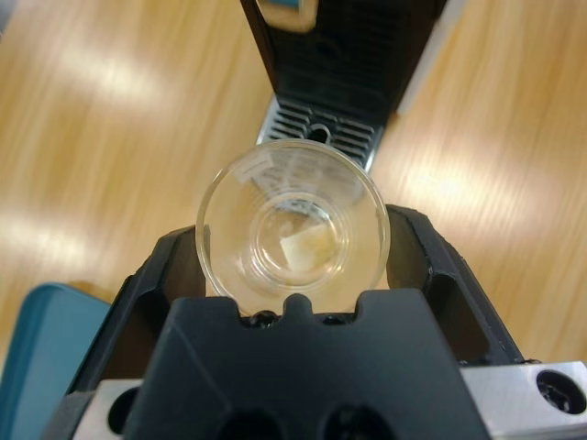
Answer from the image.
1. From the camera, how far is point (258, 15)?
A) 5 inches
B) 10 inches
A
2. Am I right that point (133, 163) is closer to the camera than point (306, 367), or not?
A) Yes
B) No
B
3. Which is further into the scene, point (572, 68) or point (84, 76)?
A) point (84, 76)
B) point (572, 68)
A
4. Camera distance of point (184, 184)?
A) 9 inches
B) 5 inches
A
